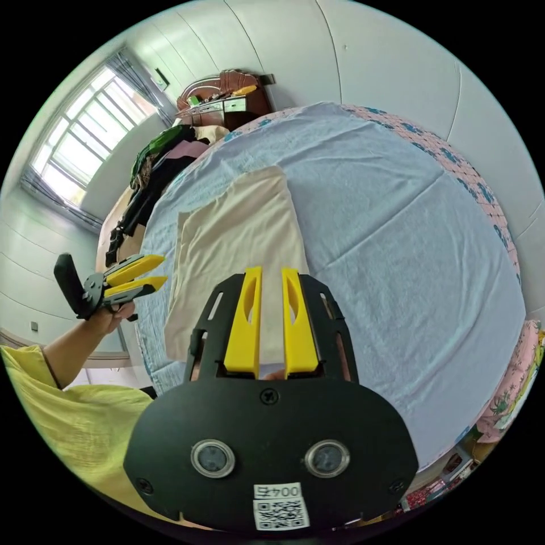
What's nearer the camera in this picture, the surface at (283,177) or the surface at (390,231)?
A) the surface at (390,231) B) the surface at (283,177)
A
In terms of distance to the camera, which is greater: the surface at (377,272) or the surface at (292,154)?
A) the surface at (292,154) B) the surface at (377,272)
A
how far away is the surface at (218,248) from the surface at (292,154)
A) 56.2 cm B) 31.0 cm C) 101.8 cm
B
Between the surface at (283,177) and the surface at (390,231), how far is it?
A) 45.5 cm B) 23.5 cm
B
